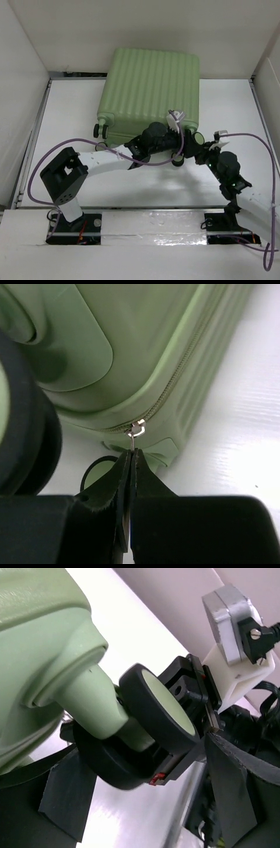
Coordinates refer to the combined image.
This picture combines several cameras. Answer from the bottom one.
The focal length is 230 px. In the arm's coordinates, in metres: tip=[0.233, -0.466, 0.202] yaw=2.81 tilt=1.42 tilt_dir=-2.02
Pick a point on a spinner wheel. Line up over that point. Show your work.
Spinner wheel: at (162, 714)
Where the gripper would land: (64, 782)
Offset right in the image ~ -0.020 m (measured parallel to the ground, though from here the point appears right of the landing spot)
Offset up in the image ~ -0.007 m (measured parallel to the ground, though from here the point appears above the landing spot)
Image right, in the arm's axes = (cos(yaw), sin(yaw)) = (cos(2.81), sin(2.81)) = (-0.946, 0.326)
Image up, in the arm's axes = (-sin(yaw), cos(yaw)) = (-0.326, -0.946)
Move = offset right * image right + offset up * image up = -0.020 * (-0.946, 0.326) + (-0.007) * (-0.326, -0.946) = (0.021, 0.000) m
Target = tip + move = (0.233, -0.466) + (0.021, 0.000) = (0.254, -0.466) m
Length of the move = sqrt(0.021**2 + 0.000**2) = 0.021 m
Lined up already (within 0.02 m)? 0.021 >= 0.02, so no
